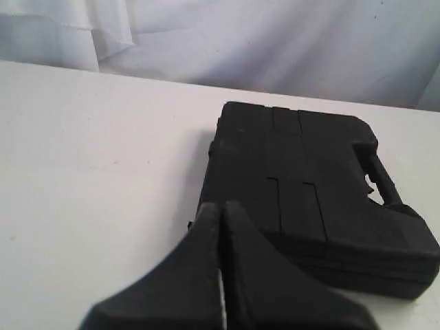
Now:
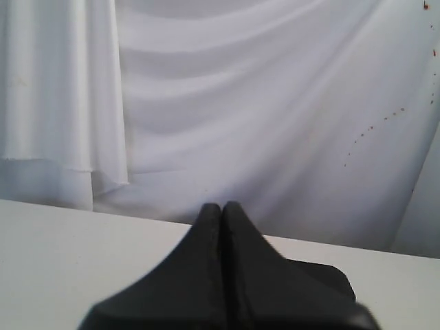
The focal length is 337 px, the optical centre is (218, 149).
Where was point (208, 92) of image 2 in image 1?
out of view
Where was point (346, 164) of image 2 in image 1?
[378, 13]
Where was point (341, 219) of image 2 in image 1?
[364, 78]
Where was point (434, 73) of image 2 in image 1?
out of view
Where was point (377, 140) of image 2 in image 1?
out of view
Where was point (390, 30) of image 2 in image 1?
out of view
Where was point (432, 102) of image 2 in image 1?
out of view
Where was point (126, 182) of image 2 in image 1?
[131, 42]
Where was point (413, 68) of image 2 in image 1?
out of view
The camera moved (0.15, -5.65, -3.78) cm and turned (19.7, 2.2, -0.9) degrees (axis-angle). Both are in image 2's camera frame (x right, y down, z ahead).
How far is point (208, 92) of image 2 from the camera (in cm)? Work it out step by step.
Same point in image 1: out of view, so can't triangulate
Depth by eye ≈ 79.6 cm
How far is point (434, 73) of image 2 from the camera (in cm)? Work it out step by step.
Same point in image 1: out of view, so can't triangulate
Depth by eye ≈ 78.3 cm
